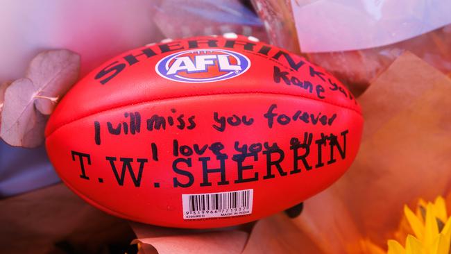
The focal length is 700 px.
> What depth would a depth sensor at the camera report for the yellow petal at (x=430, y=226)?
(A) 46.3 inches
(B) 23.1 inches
(B) 23.1 inches
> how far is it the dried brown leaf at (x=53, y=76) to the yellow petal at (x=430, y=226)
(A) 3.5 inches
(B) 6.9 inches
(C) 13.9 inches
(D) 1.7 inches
(C) 13.9 inches
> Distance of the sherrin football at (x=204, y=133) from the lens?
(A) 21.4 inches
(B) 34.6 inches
(A) 21.4 inches
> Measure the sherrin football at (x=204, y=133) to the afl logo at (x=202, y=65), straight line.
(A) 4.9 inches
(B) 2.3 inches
(B) 2.3 inches
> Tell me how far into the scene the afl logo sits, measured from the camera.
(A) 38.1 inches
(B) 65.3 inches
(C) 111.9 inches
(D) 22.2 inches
(D) 22.2 inches
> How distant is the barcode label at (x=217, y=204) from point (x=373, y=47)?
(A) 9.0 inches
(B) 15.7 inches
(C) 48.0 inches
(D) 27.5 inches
(A) 9.0 inches
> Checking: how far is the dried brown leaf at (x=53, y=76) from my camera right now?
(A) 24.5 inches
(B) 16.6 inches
(A) 24.5 inches
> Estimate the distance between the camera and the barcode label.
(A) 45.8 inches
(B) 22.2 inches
(B) 22.2 inches
